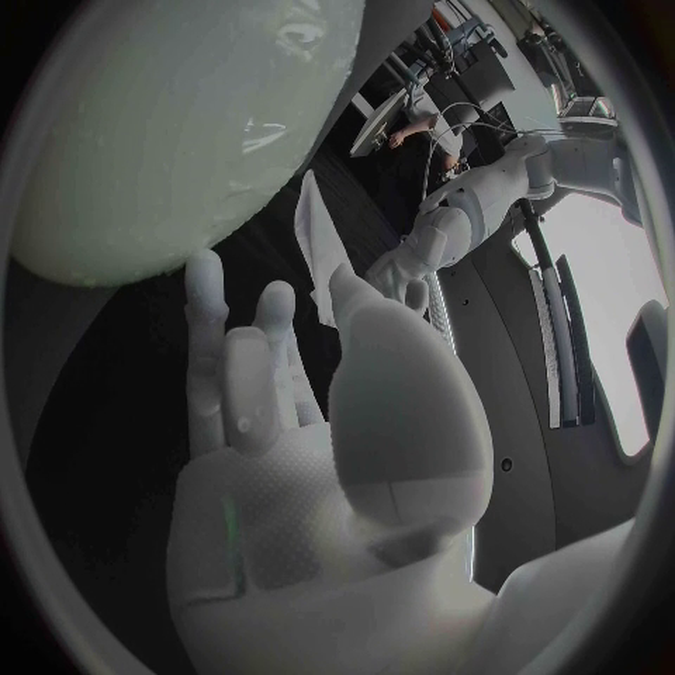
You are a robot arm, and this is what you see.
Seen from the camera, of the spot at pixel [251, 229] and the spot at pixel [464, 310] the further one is the spot at pixel [464, 310].
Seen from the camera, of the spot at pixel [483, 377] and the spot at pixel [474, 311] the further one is the spot at pixel [474, 311].
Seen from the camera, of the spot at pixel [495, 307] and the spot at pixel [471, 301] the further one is the spot at pixel [471, 301].
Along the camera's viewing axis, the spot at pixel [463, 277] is 187 cm out.
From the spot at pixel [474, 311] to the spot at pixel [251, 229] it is 194 cm.
